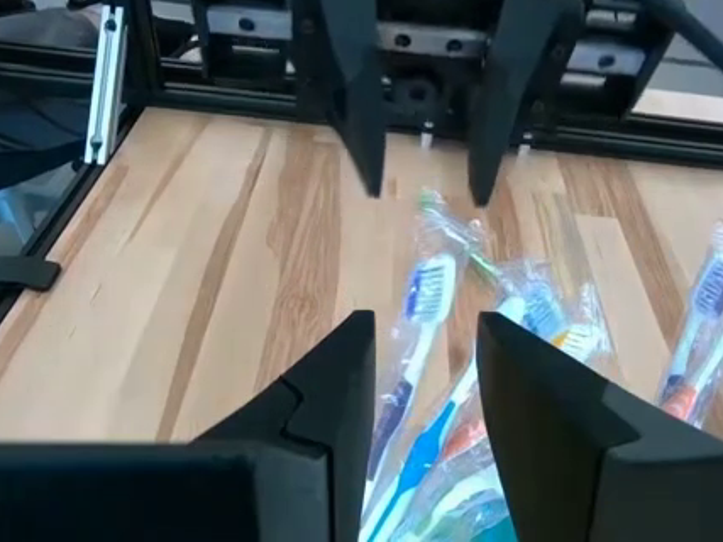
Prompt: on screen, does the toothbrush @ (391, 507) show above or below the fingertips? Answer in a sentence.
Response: The toothbrush @ (391, 507) appears below the fingertips in the shot.

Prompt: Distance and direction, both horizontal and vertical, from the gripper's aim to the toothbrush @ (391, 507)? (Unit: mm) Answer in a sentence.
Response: Depth aside, aligning with the toothbrush @ (391, 507) needs a move of 1 millimetre left and 194 millimetres down.

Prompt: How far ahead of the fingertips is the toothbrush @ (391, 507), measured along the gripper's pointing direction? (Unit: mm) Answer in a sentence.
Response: The remaining forward travel before the fingers are even with the toothbrush @ (391, 507) is 139 millimetres.

